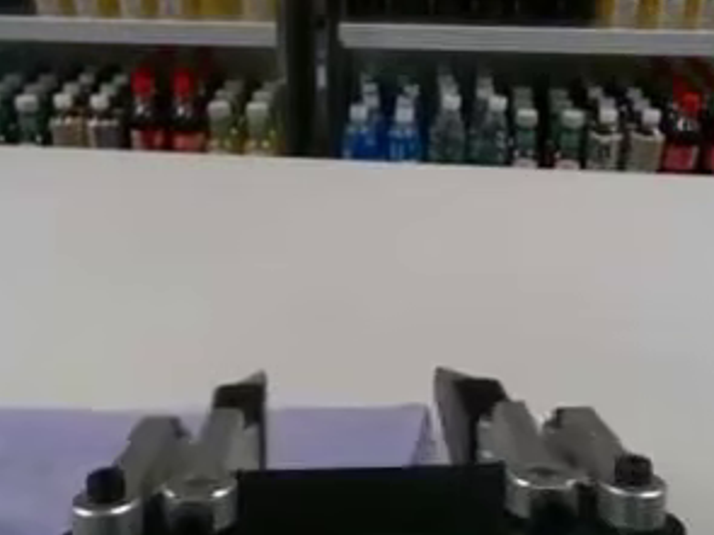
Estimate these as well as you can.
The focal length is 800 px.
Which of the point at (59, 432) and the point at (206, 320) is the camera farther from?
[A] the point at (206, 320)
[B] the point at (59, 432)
A
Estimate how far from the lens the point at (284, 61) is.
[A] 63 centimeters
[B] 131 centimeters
B
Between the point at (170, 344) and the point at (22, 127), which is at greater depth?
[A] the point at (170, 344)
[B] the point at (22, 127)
B
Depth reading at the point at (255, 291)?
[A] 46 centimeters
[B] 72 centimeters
A
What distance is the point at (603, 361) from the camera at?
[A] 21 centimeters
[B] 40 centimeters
B
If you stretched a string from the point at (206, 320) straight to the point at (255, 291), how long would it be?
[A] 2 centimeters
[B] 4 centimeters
B
